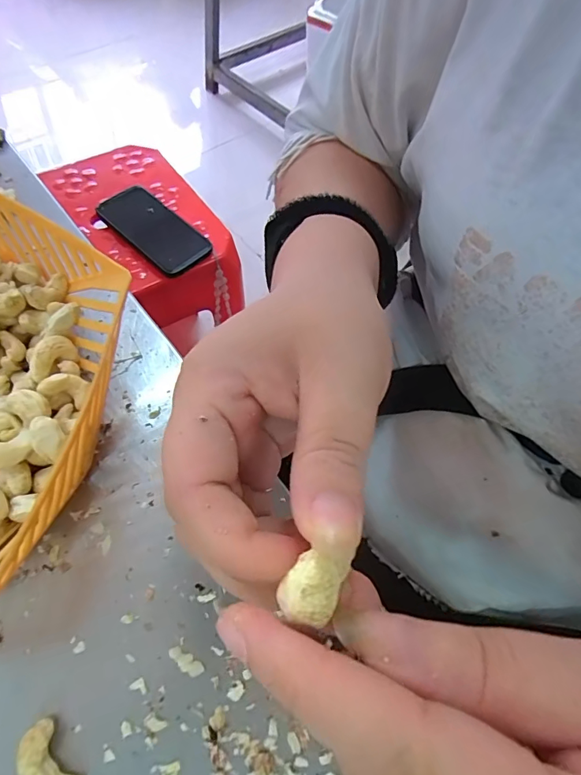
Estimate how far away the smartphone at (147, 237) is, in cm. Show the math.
Edge pixels: (114, 195), (196, 265)
Actual size parallel to the image plane ≈ 14.5 cm
Size in pixels = sqrt((196 - 114)^2 + (265 - 195)^2) = 108 px
Focal length ≈ 440 px
Depth = focal length * actual size / size in pixels = 440 * 14.5 / 108 = 59.1 cm
